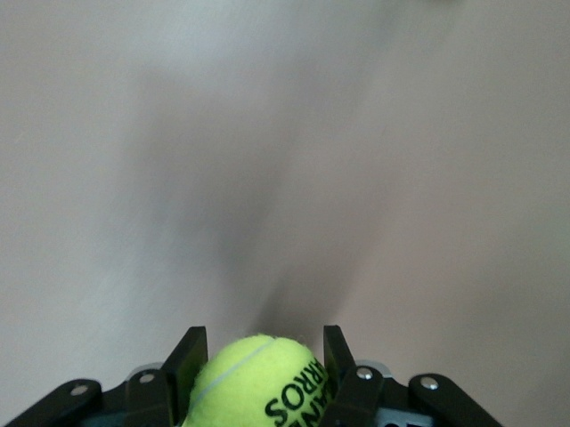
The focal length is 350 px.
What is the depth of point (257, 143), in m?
0.287
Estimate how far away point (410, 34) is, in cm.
27.2
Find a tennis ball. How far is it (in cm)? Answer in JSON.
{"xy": [264, 382], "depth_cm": 11.3}
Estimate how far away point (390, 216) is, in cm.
34.0
